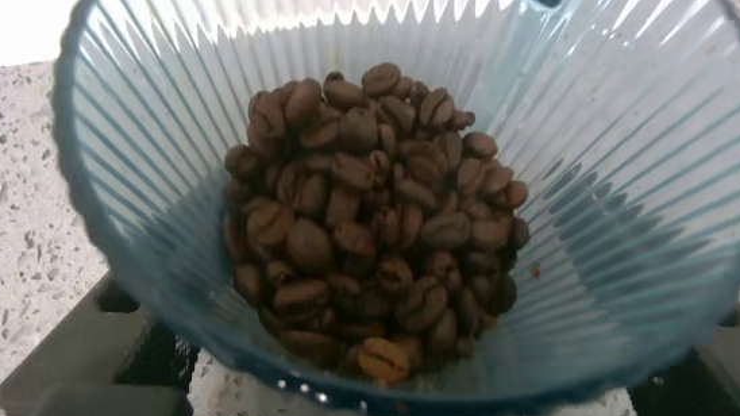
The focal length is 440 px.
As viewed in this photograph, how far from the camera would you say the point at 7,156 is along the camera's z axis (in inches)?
6.28

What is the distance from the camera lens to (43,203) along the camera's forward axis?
153 millimetres

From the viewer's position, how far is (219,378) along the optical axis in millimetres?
132

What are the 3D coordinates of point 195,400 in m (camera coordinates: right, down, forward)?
(-0.052, 0.057, 0.129)

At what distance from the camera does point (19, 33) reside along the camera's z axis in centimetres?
17.2

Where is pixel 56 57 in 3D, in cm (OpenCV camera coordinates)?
(-13.0, -6.2, 17.8)

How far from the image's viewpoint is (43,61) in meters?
0.179

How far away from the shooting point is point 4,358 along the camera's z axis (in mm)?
130

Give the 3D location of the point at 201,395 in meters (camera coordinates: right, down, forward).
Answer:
(-0.050, 0.056, 0.130)

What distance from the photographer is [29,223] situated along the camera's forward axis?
0.489 feet

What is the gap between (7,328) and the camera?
13.4 centimetres

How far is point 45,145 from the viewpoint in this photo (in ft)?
0.533
